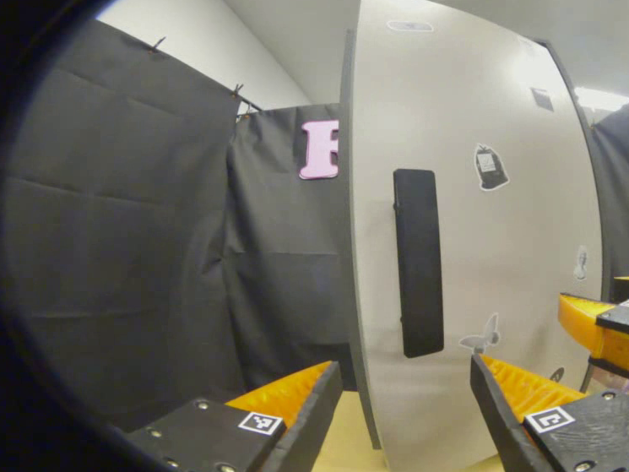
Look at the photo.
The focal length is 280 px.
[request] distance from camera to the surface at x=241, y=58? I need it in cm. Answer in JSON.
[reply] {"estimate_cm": 161.8}
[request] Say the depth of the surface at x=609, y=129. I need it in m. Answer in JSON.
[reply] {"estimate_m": 0.650}
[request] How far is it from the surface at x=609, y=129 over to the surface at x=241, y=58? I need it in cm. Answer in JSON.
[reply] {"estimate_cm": 253.2}
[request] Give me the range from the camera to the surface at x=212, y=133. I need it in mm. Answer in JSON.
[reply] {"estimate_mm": 1107}
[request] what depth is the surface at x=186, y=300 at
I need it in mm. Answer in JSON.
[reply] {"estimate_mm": 913}
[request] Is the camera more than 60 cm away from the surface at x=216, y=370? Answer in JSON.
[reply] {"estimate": true}
